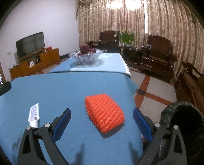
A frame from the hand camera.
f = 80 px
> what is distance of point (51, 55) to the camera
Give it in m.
2.284 meters
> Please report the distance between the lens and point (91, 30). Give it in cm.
266.5 centimeters
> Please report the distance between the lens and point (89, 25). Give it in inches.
102.0 inches
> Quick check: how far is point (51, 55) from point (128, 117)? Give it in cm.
310.7 centimeters
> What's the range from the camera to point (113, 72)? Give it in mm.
436 millimeters
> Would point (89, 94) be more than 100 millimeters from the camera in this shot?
yes
